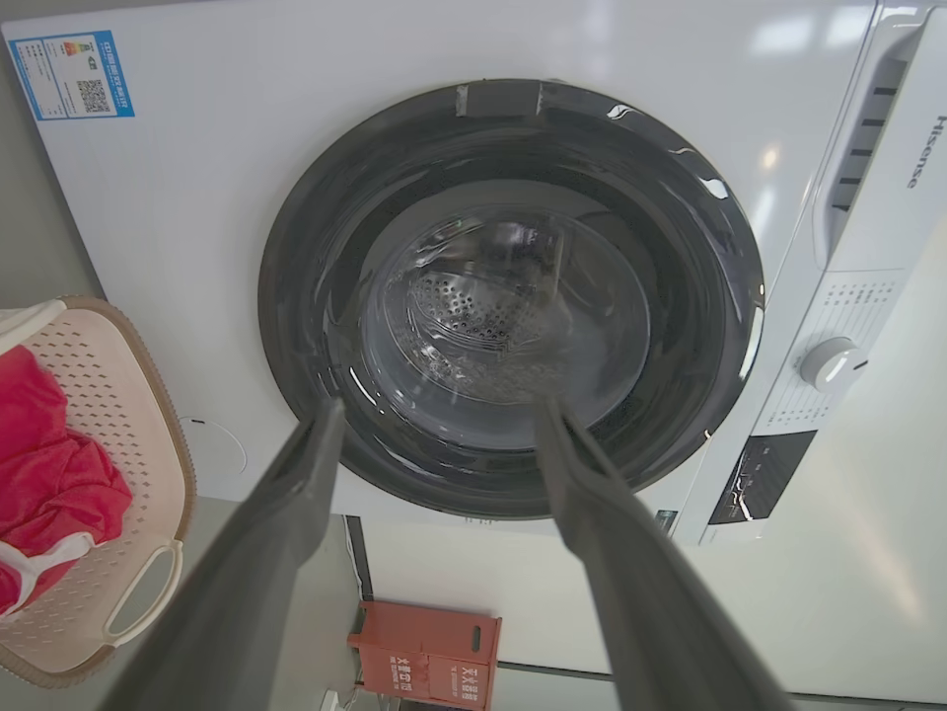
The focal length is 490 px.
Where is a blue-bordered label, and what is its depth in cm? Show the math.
Pixel: (67, 62)
Endpoints: (67, 35), (75, 118)
Size in pixels = sqrt((75 - 67)**2 + (118 - 35)**2) = 83 px
Actual size ~ 7.1 cm
Distance from the camera = focal length * actual size / size in pixels = 490 * 7.1 / 83 = 41.9 cm
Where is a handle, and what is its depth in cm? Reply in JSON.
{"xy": [115, 638], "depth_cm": 44.6}
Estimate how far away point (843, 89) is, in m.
0.397
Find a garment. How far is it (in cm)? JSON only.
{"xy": [10, 487], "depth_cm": 43.1}
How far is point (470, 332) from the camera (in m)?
0.582
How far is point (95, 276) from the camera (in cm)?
57.8
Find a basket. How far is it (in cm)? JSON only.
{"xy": [54, 640], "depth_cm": 43.0}
